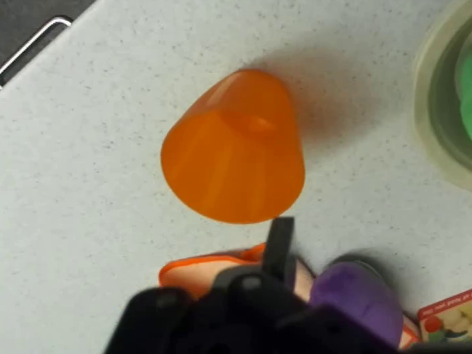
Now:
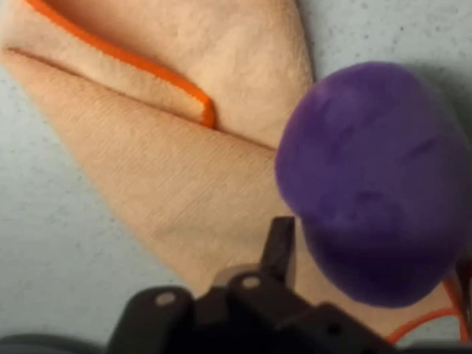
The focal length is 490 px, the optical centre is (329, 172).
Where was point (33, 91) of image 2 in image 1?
hidden
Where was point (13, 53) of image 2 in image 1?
hidden
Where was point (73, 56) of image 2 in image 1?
hidden
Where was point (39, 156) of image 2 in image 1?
hidden
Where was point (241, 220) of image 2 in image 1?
hidden
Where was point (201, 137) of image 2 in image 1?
hidden
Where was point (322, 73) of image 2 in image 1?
[307, 262]
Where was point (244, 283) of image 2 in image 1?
on the gripper
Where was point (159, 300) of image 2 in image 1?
on the gripper
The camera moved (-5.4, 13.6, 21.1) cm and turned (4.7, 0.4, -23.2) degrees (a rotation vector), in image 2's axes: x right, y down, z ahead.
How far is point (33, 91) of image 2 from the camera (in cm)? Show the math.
Same point in image 1: hidden, so can't triangulate
Depth ≈ 20.0 cm
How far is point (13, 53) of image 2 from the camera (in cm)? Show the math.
Same point in image 1: hidden, so can't triangulate
Depth ≈ 19.5 cm
